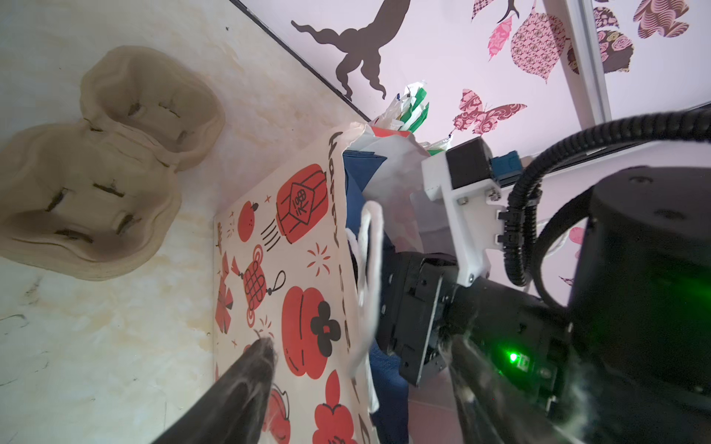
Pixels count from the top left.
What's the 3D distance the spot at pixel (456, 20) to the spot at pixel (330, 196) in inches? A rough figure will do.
20
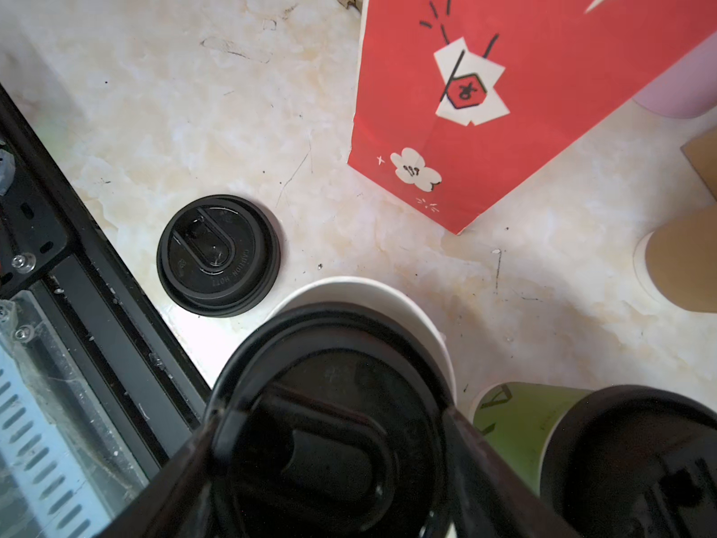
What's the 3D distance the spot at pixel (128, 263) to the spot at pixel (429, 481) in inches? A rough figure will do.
10
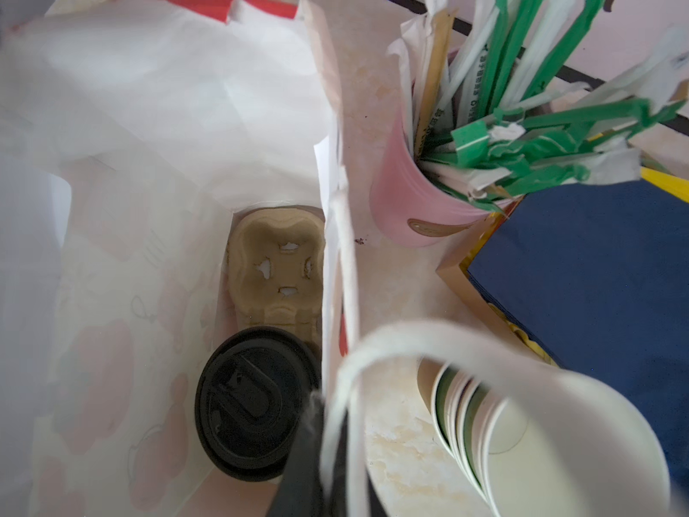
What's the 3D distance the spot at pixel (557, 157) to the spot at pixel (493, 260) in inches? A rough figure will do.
7
